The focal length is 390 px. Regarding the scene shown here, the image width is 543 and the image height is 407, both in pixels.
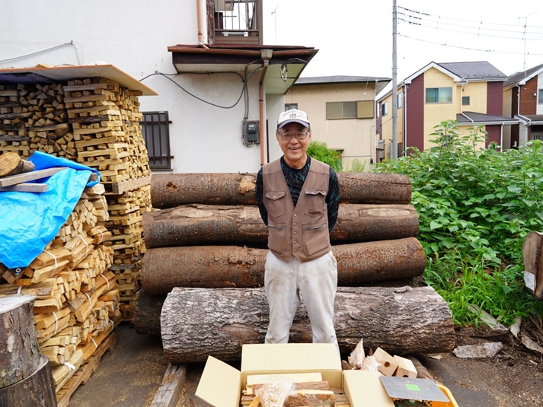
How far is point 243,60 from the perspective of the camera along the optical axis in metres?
7.70

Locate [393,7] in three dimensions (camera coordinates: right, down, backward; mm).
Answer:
(5869, -9429, -18653)

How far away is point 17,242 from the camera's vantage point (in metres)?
3.03

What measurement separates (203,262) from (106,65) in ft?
8.06

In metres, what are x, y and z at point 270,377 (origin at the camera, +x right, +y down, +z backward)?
(0.00, 0.98, -2.16)

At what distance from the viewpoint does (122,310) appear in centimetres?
515

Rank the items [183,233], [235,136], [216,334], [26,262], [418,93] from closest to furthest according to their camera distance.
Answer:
[26,262] → [216,334] → [183,233] → [235,136] → [418,93]

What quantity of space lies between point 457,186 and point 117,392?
5717 millimetres

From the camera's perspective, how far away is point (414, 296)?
13.0ft

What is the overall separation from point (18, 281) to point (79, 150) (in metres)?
2.30

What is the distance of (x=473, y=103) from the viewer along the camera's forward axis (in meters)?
25.2

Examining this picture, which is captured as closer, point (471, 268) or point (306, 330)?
point (306, 330)

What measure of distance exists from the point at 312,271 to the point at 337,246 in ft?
5.53

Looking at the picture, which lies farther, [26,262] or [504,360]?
[504,360]

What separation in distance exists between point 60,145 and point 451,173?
6.00 metres

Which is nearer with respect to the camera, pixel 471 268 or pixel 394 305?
pixel 394 305

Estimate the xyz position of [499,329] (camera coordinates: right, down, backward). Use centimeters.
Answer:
(256, 142, -435)

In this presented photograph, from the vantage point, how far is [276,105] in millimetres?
11503

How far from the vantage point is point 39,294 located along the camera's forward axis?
10.6ft

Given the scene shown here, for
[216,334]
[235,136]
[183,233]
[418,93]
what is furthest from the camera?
[418,93]

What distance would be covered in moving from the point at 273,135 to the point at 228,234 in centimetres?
717

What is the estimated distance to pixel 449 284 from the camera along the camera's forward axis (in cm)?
505

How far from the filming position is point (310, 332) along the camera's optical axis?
3.72 m
